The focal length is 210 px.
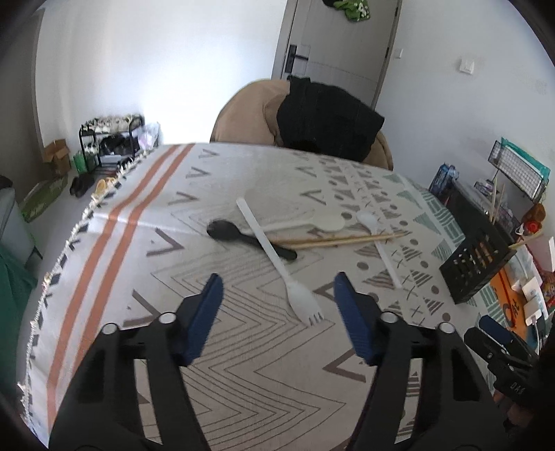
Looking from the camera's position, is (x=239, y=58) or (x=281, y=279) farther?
(x=239, y=58)

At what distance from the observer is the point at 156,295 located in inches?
6.93

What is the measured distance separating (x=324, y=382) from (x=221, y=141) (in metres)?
0.529

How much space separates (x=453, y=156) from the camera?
30.57 inches

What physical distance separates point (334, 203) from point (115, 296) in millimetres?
330

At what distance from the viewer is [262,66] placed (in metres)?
1.242

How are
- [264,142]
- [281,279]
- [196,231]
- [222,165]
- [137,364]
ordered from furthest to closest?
[264,142]
[222,165]
[196,231]
[281,279]
[137,364]

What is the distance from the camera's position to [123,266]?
7.31 inches

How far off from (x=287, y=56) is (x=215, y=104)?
2.157 ft

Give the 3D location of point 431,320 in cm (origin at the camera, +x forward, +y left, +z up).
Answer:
(19.8, -19.6, -12.5)

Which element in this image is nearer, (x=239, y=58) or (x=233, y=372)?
(x=233, y=372)

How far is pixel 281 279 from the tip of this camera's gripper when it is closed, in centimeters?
9.2

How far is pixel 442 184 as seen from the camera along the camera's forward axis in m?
0.426

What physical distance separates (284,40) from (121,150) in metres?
1.482

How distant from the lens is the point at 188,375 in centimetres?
12.9

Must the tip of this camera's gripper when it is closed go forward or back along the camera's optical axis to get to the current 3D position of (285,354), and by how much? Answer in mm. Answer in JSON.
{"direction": "forward", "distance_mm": 30}

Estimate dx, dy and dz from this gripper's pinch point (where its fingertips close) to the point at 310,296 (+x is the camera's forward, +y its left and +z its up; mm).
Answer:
(78, -34, -41)

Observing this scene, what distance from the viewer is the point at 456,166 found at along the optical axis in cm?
76.1

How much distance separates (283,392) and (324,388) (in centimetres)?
3.6

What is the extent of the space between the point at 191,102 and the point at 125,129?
1.842 ft

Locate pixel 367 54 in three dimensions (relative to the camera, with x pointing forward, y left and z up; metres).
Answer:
(1.165, -0.707, 1.309)

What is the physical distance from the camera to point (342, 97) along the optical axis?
1.694 feet

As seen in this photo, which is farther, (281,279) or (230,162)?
(230,162)

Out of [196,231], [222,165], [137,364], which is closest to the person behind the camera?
[137,364]

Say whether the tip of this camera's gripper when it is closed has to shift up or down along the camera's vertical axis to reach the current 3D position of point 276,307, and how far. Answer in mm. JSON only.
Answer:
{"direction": "down", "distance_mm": 47}

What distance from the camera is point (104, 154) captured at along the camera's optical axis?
50.15 inches

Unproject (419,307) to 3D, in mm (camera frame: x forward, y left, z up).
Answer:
(212, -181, -109)
